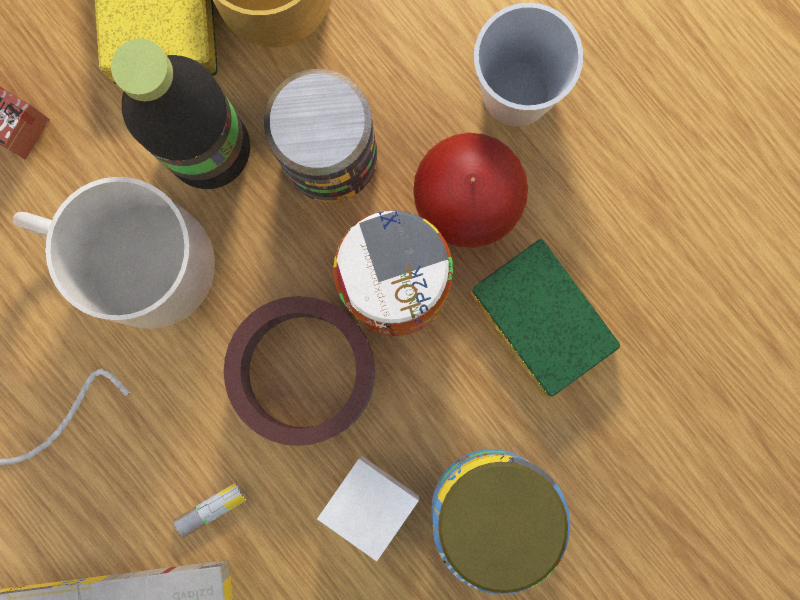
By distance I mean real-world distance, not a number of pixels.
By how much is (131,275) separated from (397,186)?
19.4 centimetres

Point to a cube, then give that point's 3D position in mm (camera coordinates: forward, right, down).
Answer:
(369,508), at (884, -20, 136)

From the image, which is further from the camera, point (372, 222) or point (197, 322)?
point (197, 322)

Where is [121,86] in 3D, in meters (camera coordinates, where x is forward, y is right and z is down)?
(0.720, -0.147, -0.113)

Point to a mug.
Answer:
[126,253]

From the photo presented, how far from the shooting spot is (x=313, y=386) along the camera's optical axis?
3.076ft

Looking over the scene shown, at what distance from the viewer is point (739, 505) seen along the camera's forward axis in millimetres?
927

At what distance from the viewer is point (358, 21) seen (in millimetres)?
956

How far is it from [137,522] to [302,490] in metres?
0.12

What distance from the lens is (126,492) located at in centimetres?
93.5

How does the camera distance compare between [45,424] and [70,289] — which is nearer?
[70,289]

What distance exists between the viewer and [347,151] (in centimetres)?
82.6

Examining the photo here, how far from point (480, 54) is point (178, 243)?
0.25 m

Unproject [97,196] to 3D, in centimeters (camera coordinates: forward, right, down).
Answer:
(87.2, -19.4, -6.6)

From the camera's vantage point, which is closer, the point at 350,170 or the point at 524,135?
the point at 350,170

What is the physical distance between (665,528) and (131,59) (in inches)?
18.77

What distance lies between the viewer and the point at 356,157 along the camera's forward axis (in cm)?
82.9

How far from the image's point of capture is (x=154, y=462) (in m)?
0.94

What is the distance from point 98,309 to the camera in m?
0.89
